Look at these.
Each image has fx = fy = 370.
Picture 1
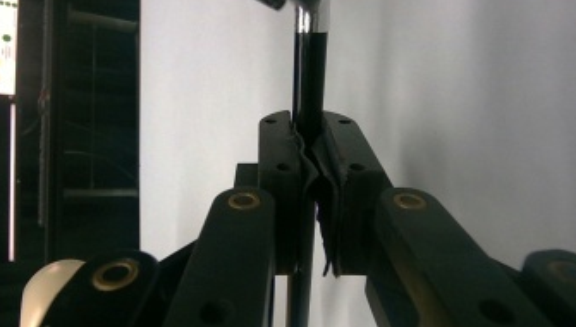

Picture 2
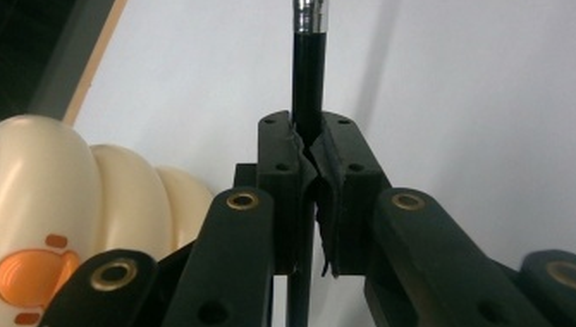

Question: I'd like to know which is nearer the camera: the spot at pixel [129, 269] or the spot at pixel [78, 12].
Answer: the spot at pixel [129, 269]

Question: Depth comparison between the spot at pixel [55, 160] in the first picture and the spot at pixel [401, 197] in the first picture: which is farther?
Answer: the spot at pixel [55, 160] in the first picture

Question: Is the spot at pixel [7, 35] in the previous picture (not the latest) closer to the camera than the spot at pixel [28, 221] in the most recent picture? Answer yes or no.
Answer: no

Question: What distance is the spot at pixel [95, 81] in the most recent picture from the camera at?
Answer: 35.8 centimeters

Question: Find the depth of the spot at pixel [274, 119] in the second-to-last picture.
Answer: 10.4 centimeters

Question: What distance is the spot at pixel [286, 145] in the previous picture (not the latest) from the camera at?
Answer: 9.1 centimeters

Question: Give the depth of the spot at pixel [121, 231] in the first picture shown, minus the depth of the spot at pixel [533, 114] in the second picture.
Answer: 145.1 centimeters

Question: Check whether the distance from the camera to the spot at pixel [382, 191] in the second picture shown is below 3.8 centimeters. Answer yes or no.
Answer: no

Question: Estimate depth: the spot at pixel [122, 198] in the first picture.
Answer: 154.7 centimeters

